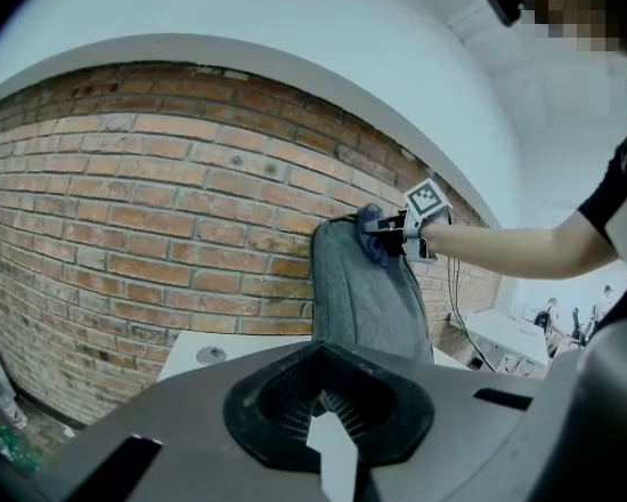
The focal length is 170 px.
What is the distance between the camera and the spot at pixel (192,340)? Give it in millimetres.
Approx. 338mm.
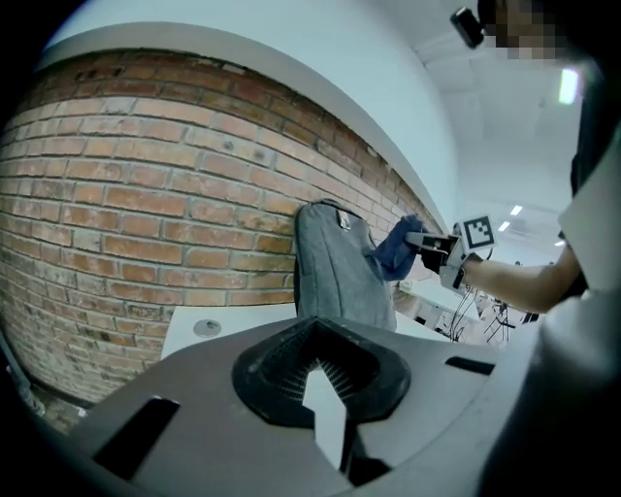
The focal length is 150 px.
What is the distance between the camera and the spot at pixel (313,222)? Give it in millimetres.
Approx. 365mm.
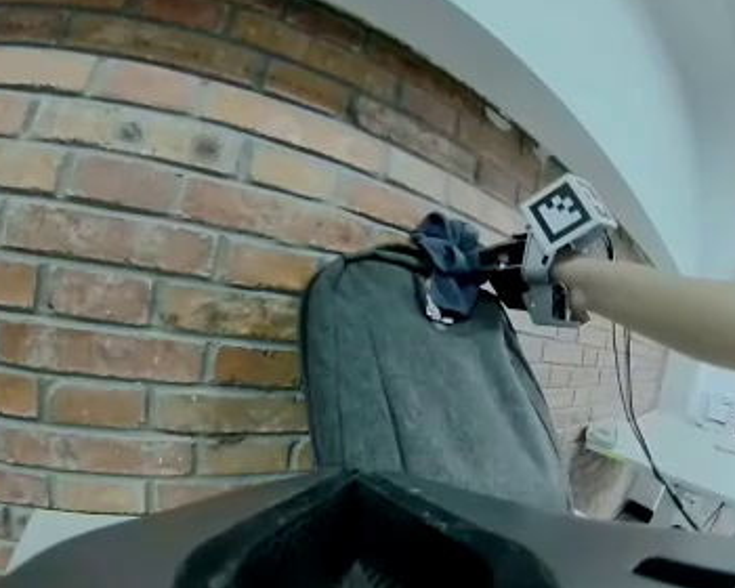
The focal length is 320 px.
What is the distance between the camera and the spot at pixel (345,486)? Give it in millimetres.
Approx. 94mm.
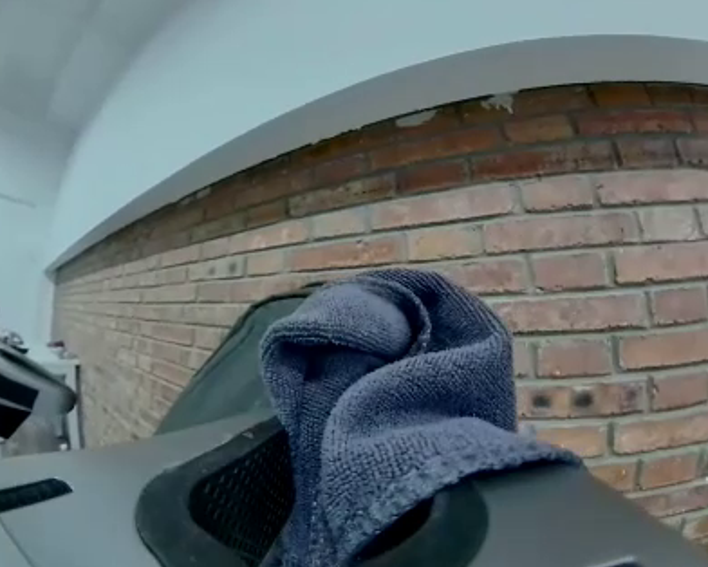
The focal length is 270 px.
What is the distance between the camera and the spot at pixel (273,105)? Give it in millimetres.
Approx. 428mm.
